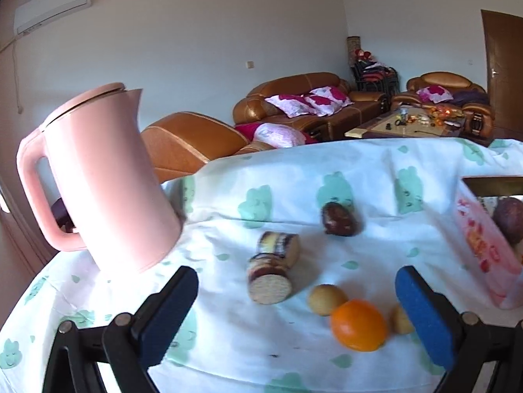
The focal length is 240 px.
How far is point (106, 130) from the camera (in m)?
0.182
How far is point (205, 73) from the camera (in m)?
2.082
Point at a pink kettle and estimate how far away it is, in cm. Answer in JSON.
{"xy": [100, 183], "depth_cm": 18.9}
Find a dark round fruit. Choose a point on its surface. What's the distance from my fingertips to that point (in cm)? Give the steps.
Where the fingertips would meet: pixel (295, 262), depth ≈ 13.1 cm
Dark round fruit: pixel (339, 219), depth ≈ 23.9 cm
Ahead = object depth - fingertip depth = 23.9 - 13.1 = 10.8 cm
Right of the fingertips ≈ 4.4 cm
Down from the fingertips ≈ -1.5 cm
Distance = sqrt(ahead^2 + right^2 + down^2) = sqrt(10.8^2 + 4.4^2 + (-1.5)^2) = 11.8 cm
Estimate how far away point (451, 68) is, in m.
2.944
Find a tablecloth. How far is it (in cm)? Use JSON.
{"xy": [295, 382], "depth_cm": 12.3}
